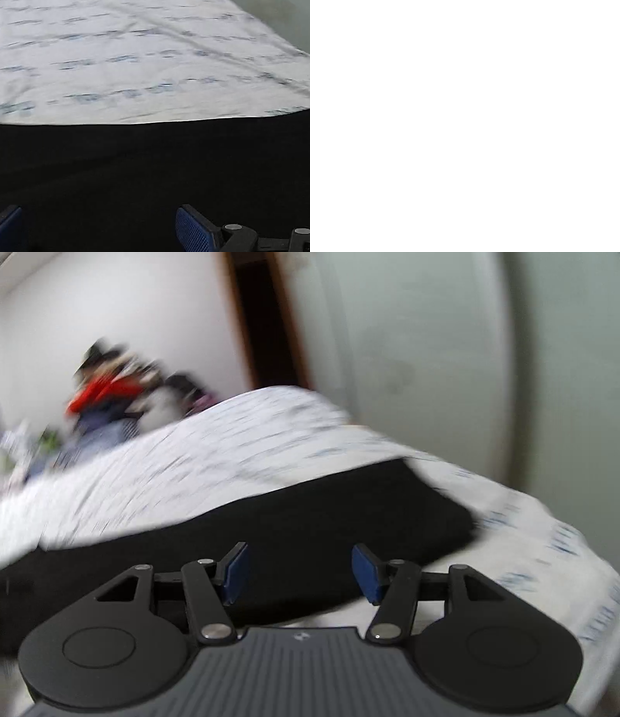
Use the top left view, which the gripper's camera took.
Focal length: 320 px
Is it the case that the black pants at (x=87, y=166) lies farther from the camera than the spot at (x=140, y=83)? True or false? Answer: false
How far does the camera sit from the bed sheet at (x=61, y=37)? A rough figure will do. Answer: 15 in
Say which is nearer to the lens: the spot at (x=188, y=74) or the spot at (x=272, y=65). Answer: the spot at (x=188, y=74)
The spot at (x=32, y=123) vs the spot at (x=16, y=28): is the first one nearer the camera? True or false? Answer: true
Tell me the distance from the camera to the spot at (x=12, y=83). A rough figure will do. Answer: 11 in
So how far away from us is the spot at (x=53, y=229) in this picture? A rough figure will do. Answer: 7 in
